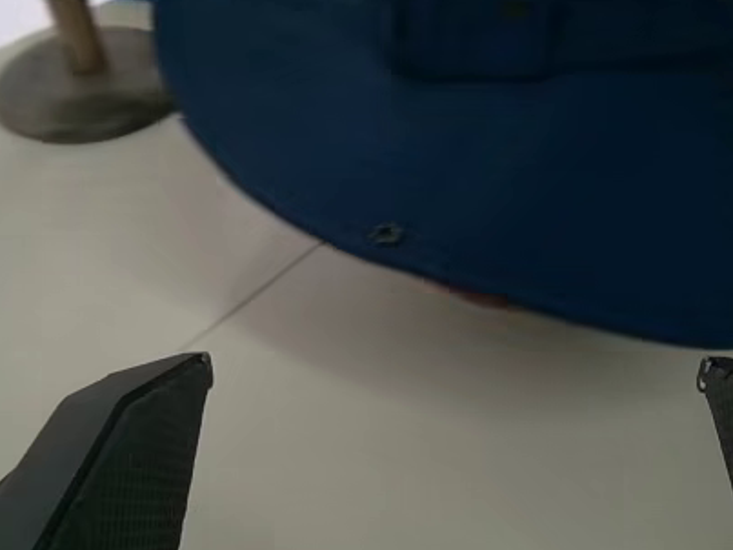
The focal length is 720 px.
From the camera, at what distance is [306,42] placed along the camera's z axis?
0.942 feet

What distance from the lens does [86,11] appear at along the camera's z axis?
553mm

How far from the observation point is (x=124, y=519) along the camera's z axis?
2.82 inches

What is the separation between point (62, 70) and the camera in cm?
58.9

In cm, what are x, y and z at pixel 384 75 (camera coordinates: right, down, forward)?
(0.7, -7.6, 28.1)

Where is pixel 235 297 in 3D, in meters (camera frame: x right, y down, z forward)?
(-0.073, 0.013, 0.407)

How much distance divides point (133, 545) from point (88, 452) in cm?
1.3

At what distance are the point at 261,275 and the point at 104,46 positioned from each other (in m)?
0.29

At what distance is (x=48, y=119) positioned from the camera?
549 millimetres

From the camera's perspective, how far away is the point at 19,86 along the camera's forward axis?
58.0 cm

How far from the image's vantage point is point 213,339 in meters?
0.39

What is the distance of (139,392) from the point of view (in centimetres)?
8.0

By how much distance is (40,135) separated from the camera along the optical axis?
53.9cm

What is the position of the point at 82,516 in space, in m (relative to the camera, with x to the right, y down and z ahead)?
(-0.026, 0.022, 0.064)
